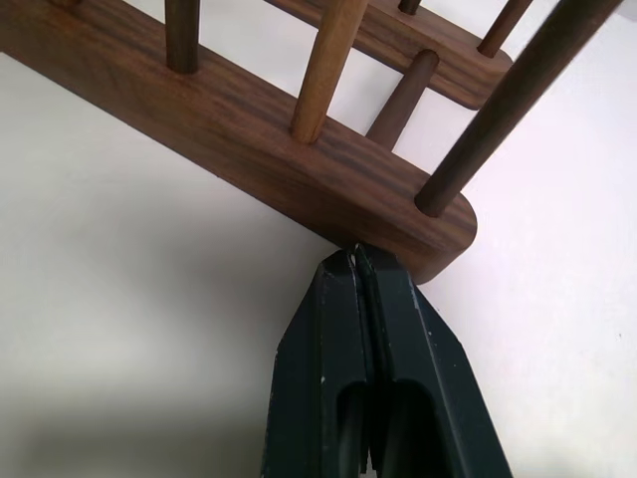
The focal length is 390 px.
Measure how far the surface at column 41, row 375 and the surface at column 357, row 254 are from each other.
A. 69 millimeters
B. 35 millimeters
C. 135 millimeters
A
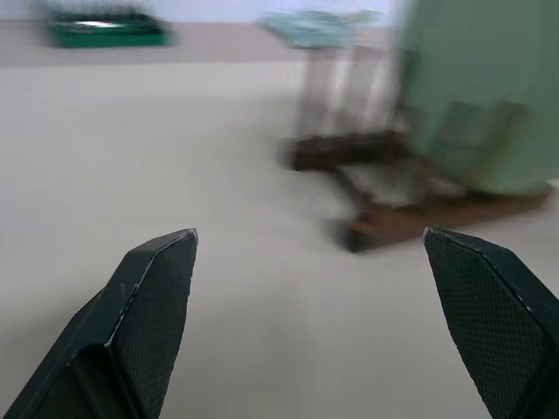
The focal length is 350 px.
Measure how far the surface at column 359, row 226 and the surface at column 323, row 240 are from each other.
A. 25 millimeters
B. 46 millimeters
A
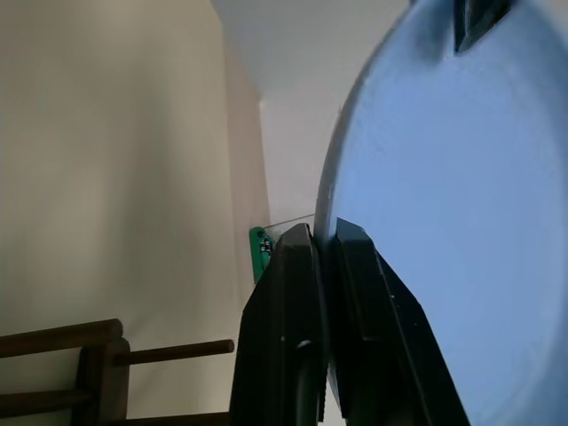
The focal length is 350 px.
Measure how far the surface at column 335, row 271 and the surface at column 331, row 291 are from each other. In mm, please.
5 millimeters
